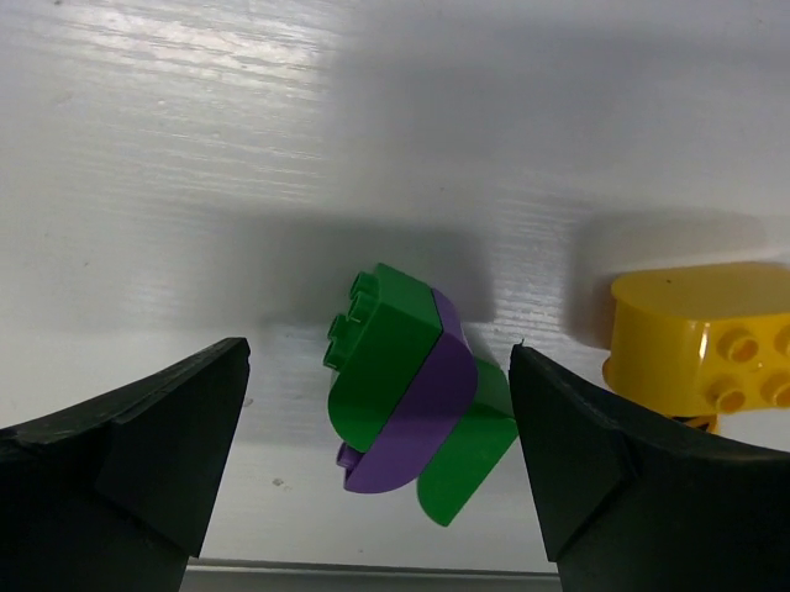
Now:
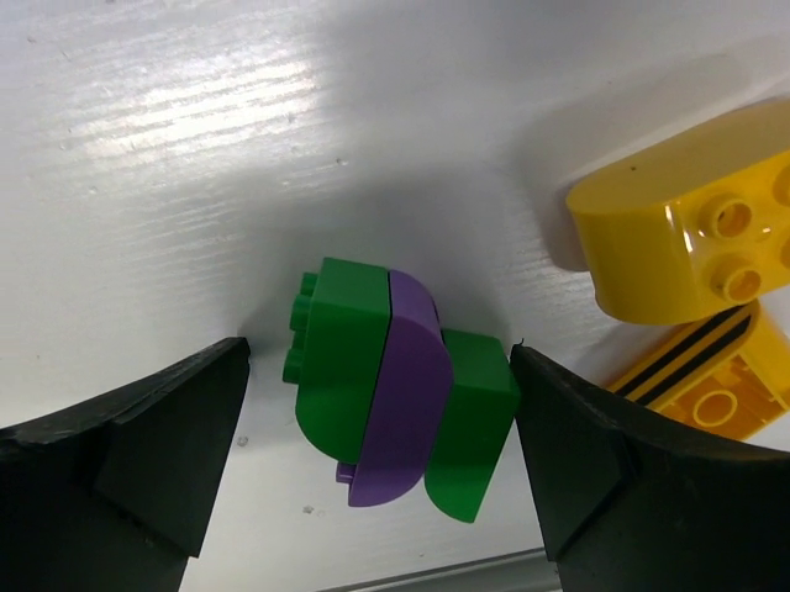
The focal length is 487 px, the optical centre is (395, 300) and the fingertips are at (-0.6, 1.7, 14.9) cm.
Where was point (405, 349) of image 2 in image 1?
[444, 361]
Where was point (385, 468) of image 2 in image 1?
[388, 461]
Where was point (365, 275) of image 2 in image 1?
[415, 288]
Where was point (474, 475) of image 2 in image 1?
[463, 483]
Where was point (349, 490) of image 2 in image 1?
[347, 474]
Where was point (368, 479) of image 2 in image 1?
[370, 468]
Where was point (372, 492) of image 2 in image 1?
[368, 481]
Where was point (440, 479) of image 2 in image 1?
[431, 481]
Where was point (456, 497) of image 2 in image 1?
[439, 500]
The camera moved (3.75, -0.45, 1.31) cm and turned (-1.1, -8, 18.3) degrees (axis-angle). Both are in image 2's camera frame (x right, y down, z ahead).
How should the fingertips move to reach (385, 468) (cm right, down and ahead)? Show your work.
Match in image 1: (388, 461)
Lens distortion: small
With the camera's turn undone = (388, 461) rotated by (1.1, 8, -18.3) degrees = (505, 436)
Shift in x = 505 − 385 = 120 px
Pixels from centre = 505 − 395 = 110 px
Depth = (focal length × move right − pixels from centre × move ahead) / shift = (487 × 3.75 − 110 × 1.31) / 120 = (1826.25 − 144.1) / 120 = 1682.15 / 120 = 14.0 cm
Right of the camera = (x − centre x) × depth / focal length = (385 − 395) × 14.0 / 487 = -0.3 cm
Down from the camera = (y − centre y) × depth / focal length = (468 − 300) × 14.0 / 487 = 4.8 cm
Offset = (right, down, depth) − fingertips = (-0.3, 4.8, 14.0) − (-0.6, 1.7, 14.9) = (0.3, 3.1, -0.9) cm
Between the fingers? maybe
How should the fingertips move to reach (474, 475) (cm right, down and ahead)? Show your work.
Match in image 1: (463, 483)
Lens distortion: small
With the camera's turn undone = (463, 483) rotated by (1.1, 8, -18.3) degrees = (587, 437)
Shift in x = 587 − 474 = 113 px
Pixels from centre = 587 − 395 = 192 px
Depth = (focal length × move right − pixels from centre × move ahead) / shift = (487 × 3.75 − 192 × 1.31) / 113 = (1826.25 − 251.52) / 113 = 1574.73 / 113 = 13.9 cm
Right of the camera = (x − centre x) × depth / focal length = (474 − 395) × 13.9 / 487 = 2.3 cm
Down from the camera = (y − centre y) × depth / focal length = (475 − 300) × 13.9 / 487 = 5.0 cm
Offset = (right, down, depth) − fingertips = (2.3, 5.0, 13.9) − (-0.6, 1.7, 14.9) = (2.9, 3.3, -1.0) cm
Between the fingers? maybe
